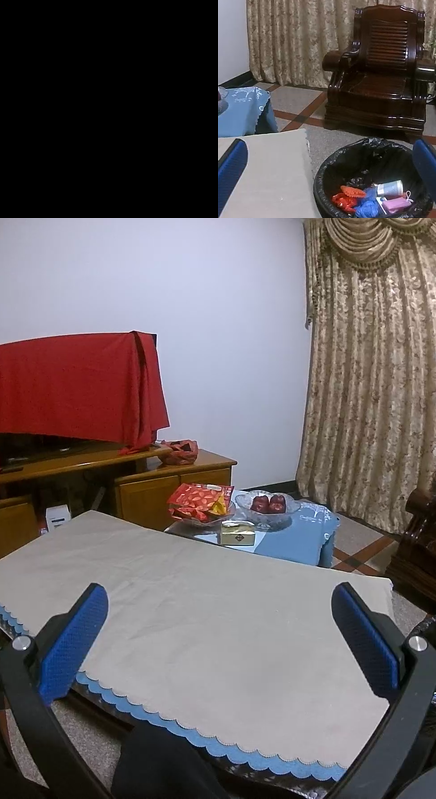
Looking at this photo, is the black bag at column 330, row 174 or the spot at column 303, row 127 farther from where the picture was taken?
A: the black bag at column 330, row 174
B: the spot at column 303, row 127
B

Which sits in front relative to the camera, the small white cup at column 390, row 187 or the spot at column 218, row 5?
A: the spot at column 218, row 5
B: the small white cup at column 390, row 187
B

is the spot at column 387, row 14 further away than 0.8 meters from cam
A: Yes
B: No
A

So how far away from us is the spot at column 378, row 9 in this picture?
A: 9.45 meters
B: 3.12 meters
C: 1.80 meters
D: 5.43 meters
C

Check whether the spot at column 287, row 76 lies at a greater depth than the spot at column 302, row 105.
A: Yes
B: No
A

Tell me how far into the scene the spot at column 350, row 14 sits, measured from the camera.
A: 2.03 meters
B: 3.08 meters
A

